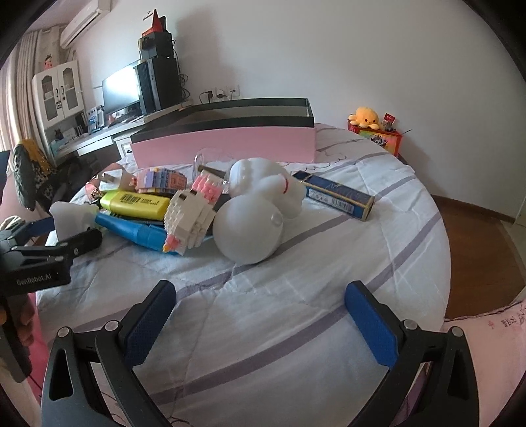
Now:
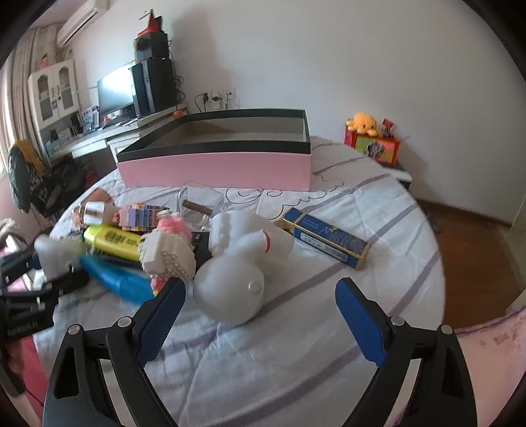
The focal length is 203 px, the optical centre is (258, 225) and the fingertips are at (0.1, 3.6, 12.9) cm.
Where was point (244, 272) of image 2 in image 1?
[265, 207]
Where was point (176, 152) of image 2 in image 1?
[187, 131]
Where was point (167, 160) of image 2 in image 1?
[178, 139]
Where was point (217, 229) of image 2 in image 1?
[238, 173]
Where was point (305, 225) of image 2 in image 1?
[312, 182]
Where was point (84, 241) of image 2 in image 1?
[100, 207]
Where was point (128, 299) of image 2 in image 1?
[145, 244]
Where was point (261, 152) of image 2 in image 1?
[269, 126]
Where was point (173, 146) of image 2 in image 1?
[187, 124]
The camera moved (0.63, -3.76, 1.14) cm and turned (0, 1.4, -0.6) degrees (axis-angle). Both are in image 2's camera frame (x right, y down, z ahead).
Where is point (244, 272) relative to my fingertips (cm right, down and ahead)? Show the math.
Match in image 1: (265, 207)
Lens distortion: small
Corrected for the turn = (265, 207) rotated by (0, -1.4, 0.6) degrees = (260, 207)
Disparity in y = 207 - 272 = -65 px
Pixels from centre = 207 - 225 = -18 px
Depth = (focal length * move down - pixels from centre * move ahead) / disparity = (203 * (-3.76) - (-18) * 1.14) / (-65) = (-763.28 - (-20.52)) / (-65) = -742.76 / (-65) = 11.4 cm
Right of the camera = (x - centre x) * depth / focal length = (244 - 258) * 11.4 / 203 = -0.8 cm
Down from the camera = (y - centre y) * depth / focal length = (272 - 225) * 11.4 / 203 = 2.6 cm
Offset = (right, down, depth) - fingertips = (-0.8, 2.6, 11.4) - (0.1, 3.6, 12.9) = (-0.9, -1.0, -1.5) cm
Between the fingers? maybe
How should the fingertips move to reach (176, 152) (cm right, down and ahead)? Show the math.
Match in image 1: (187, 131)
Lens distortion: too large to triangulate
Estimated depth ≈ 22.3 cm
Right of the camera ≈ -10.0 cm
Down from the camera ≈ -8.9 cm
Offset = (right, down, depth) - fingertips = (-10.0, -8.9, 22.3) - (0.1, 3.6, 12.9) = (-10.1, -12.5, 9.4) cm
Between the fingers? no
